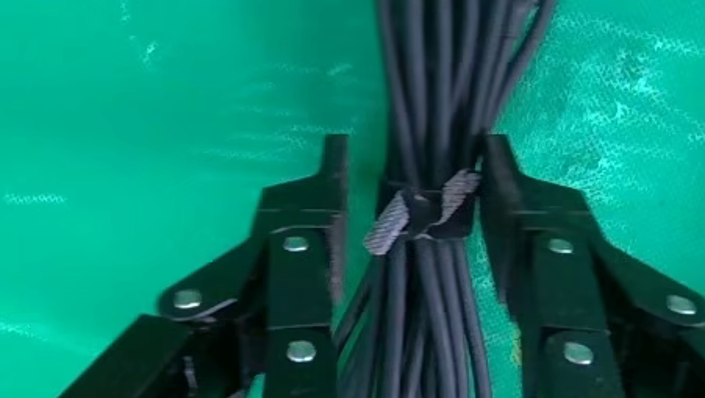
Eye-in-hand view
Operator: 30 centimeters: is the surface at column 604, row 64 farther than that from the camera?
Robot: no
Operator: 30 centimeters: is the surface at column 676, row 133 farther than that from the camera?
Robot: no
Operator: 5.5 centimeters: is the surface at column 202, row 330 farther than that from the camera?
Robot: yes
